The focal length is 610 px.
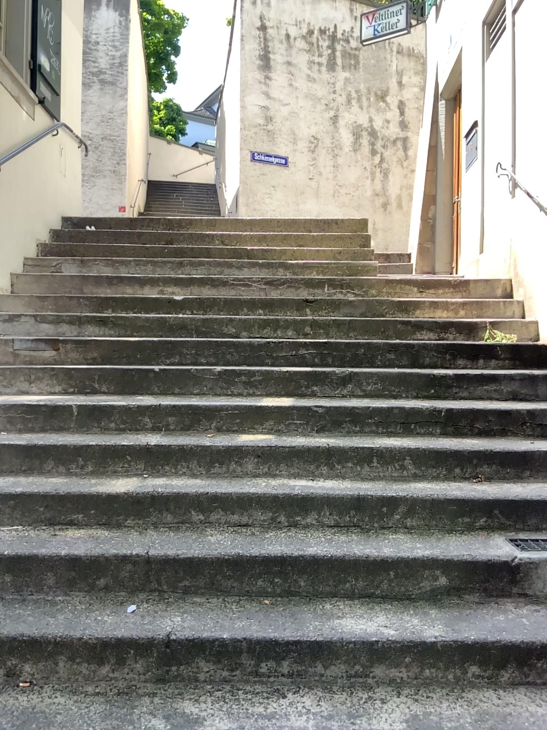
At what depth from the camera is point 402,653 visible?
204 centimetres

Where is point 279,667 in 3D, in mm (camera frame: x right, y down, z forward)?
(15, 1010, 2014)

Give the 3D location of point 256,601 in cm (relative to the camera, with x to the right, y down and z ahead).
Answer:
(-7, 86, 220)

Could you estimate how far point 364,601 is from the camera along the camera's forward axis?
2203 mm

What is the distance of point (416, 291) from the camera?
15.0ft

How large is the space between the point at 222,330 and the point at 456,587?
2396mm

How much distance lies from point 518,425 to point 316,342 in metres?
1.39

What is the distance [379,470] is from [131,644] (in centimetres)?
132

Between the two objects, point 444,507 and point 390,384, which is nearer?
point 444,507

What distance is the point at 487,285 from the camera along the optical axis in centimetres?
464

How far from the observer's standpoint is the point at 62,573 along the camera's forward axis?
7.57ft

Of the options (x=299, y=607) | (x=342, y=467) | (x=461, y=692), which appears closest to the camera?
(x=461, y=692)

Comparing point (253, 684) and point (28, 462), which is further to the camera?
point (28, 462)

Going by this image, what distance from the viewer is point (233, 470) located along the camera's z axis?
2811 mm

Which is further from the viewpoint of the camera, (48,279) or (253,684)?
(48,279)

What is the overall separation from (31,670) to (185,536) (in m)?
0.69

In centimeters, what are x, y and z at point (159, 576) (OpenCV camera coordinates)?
(-44, 82, 232)

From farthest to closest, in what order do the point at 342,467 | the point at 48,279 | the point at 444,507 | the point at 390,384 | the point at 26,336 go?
the point at 48,279 → the point at 26,336 → the point at 390,384 → the point at 342,467 → the point at 444,507

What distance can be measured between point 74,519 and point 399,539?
1343 mm

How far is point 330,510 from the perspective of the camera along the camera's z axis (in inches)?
102

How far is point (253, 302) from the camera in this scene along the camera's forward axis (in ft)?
14.8

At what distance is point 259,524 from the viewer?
2.50 m

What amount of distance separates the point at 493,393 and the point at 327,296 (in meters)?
1.55
